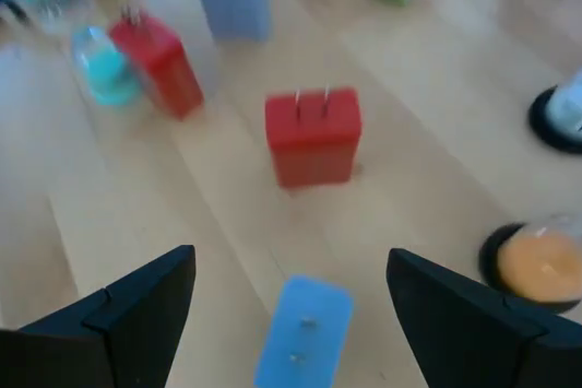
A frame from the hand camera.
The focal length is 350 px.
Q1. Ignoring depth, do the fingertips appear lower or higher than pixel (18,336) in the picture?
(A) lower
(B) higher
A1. B

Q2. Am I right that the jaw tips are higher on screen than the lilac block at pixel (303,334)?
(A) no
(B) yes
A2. B

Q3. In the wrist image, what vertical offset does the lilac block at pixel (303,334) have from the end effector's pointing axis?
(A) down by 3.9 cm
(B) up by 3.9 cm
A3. A

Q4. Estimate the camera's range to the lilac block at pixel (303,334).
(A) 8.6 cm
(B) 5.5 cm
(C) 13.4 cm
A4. C

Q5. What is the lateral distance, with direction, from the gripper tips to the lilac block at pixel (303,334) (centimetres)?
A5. Right by 0.8 cm

